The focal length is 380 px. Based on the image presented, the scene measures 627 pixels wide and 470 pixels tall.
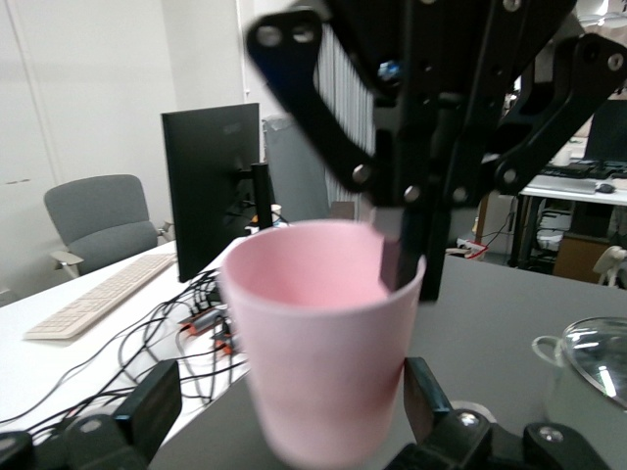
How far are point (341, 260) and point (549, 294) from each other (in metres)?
0.965

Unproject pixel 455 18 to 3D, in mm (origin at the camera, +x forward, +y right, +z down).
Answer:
(112, 41, -66)

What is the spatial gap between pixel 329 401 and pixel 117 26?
2.617 metres

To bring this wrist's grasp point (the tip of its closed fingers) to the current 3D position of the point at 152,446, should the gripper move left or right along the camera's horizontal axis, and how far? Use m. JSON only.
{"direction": "left", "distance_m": 0.045}

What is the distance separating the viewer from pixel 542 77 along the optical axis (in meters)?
0.134

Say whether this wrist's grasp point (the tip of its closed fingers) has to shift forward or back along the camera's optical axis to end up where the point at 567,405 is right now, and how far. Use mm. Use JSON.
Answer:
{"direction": "forward", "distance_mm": 348}

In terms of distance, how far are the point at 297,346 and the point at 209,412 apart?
0.585 metres

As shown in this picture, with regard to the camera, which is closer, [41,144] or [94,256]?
[94,256]

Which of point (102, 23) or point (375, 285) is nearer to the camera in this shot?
point (375, 285)

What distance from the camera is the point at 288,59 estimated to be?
0.361ft

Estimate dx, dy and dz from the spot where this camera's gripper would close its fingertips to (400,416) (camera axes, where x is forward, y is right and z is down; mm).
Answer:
(437, 143, 221)

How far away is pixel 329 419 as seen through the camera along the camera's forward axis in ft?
0.438

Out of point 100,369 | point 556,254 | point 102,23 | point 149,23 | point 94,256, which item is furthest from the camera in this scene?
point 556,254

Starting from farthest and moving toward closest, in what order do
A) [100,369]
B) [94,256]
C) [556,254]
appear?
1. [556,254]
2. [94,256]
3. [100,369]

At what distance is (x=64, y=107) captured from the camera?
6.509ft

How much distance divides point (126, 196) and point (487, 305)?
1773mm

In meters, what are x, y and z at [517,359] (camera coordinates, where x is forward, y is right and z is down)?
(0.718, 0.383, 0.230)

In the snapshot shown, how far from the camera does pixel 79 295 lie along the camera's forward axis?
1003 mm

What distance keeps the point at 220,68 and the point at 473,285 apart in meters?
1.921

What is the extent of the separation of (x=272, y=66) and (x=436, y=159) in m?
0.062

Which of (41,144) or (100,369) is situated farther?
(41,144)

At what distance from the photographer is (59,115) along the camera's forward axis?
1968 millimetres

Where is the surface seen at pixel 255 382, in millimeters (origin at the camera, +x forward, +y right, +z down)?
(141, -23, 54)

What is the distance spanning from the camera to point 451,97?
12.0 cm

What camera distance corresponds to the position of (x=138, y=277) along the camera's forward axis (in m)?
1.056

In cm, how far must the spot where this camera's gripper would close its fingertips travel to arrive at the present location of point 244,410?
51.9

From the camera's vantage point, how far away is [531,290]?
37.94 inches
